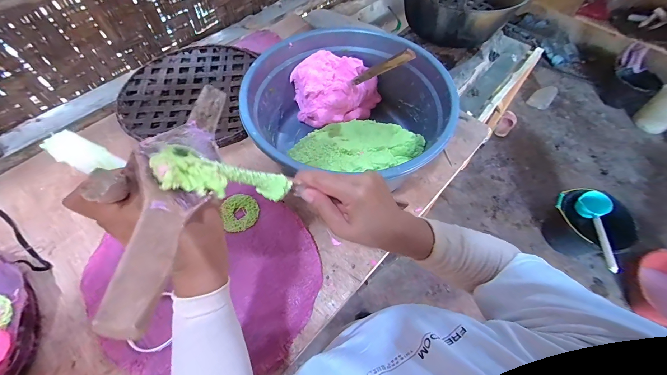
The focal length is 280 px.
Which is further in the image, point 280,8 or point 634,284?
point 634,284

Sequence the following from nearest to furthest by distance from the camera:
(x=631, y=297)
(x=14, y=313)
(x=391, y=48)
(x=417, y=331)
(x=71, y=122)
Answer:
1. (x=417, y=331)
2. (x=14, y=313)
3. (x=391, y=48)
4. (x=71, y=122)
5. (x=631, y=297)

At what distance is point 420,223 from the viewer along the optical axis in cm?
32.4

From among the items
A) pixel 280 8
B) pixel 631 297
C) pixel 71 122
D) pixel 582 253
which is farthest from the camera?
pixel 582 253

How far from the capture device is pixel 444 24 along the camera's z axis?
102.3 centimetres

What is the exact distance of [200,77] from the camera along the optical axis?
785 mm

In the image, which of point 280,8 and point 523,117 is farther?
point 523,117

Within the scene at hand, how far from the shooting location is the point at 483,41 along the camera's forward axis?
3.526 feet

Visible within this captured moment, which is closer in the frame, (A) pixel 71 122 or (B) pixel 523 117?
(A) pixel 71 122

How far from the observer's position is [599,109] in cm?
200.3

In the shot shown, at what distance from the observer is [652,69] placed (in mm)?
1772

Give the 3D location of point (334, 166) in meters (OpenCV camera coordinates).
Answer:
(0.001, -0.038, 0.507)

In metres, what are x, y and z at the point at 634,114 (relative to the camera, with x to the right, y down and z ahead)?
(2.146, -0.518, 2.009)

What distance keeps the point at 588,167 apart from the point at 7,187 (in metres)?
2.600

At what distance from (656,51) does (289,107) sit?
231.9 cm

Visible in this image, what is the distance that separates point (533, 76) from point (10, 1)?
2.797m

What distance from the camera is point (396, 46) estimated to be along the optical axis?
2.098ft

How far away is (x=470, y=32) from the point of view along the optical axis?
1007 millimetres

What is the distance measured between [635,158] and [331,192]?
2.500m

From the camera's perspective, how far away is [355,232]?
28.2cm

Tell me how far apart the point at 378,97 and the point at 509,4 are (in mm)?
783

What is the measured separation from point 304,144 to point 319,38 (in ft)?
0.883

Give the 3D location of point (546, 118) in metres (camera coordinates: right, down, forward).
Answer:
(1.474, -0.477, 1.954)
